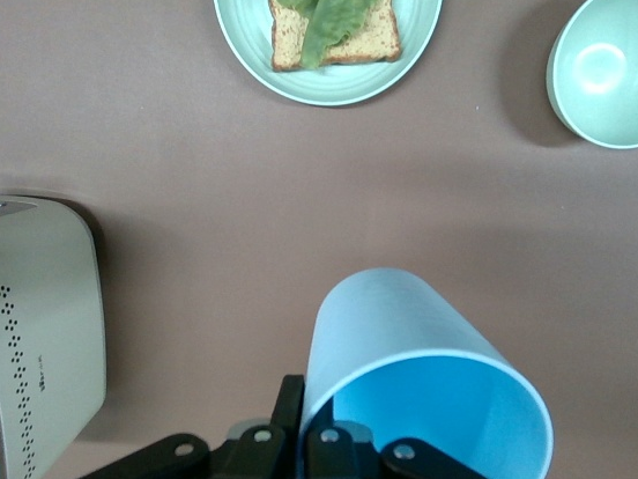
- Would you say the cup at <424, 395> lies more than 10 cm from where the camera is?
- Yes
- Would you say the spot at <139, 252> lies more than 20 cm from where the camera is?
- Yes
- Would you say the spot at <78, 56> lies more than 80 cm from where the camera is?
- No
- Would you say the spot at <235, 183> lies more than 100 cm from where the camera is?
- No
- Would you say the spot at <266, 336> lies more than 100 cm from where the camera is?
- No
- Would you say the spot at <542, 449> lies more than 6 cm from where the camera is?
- Yes
